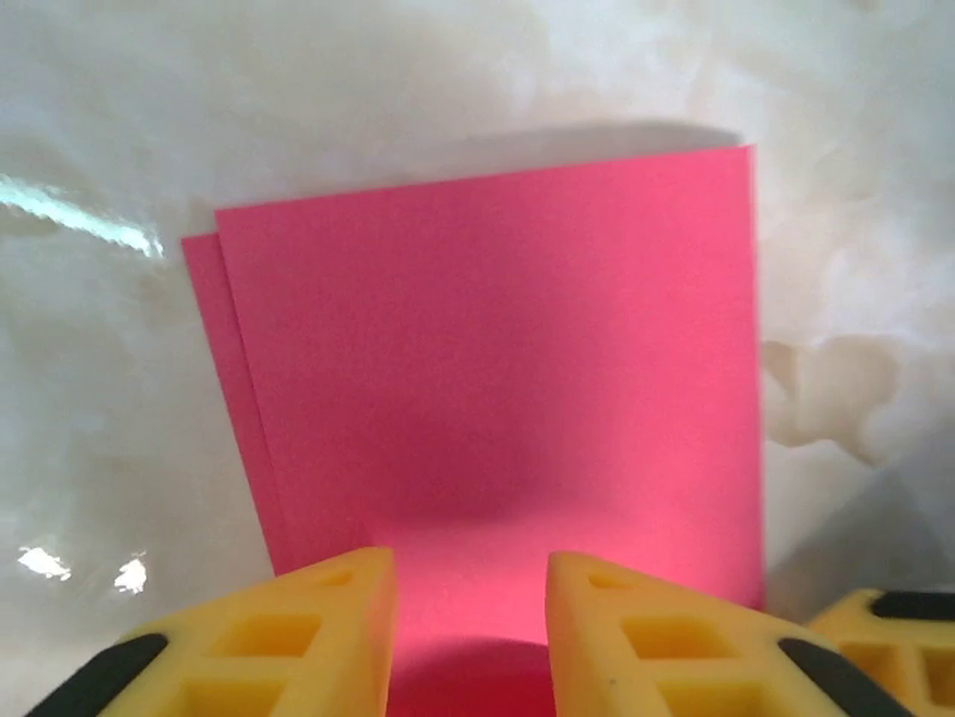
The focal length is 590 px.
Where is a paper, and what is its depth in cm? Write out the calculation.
Position in the image: (502, 366)
Endpoints: (465, 181), (522, 639)
Apparent size = √((522 − 465)² + (639 − 181)²) = 462 px
Real size ≈ 8.5 cm
Depth = focal length × real size / apparent size = 590 × 8.5 / 462 = 10.9 cm
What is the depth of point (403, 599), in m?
0.104
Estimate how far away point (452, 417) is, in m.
0.100
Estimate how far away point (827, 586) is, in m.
0.136
